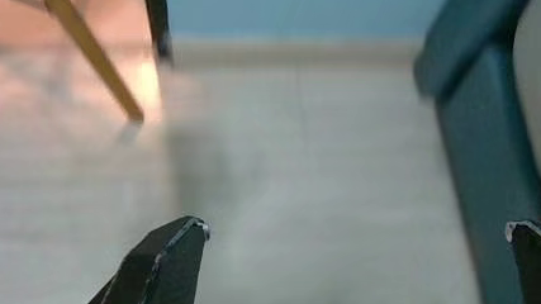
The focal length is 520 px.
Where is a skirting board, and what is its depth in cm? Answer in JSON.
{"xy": [190, 52], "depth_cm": 92.3}
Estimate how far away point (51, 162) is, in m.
0.834
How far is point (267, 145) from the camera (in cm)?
91.8
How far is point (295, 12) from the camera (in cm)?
87.0
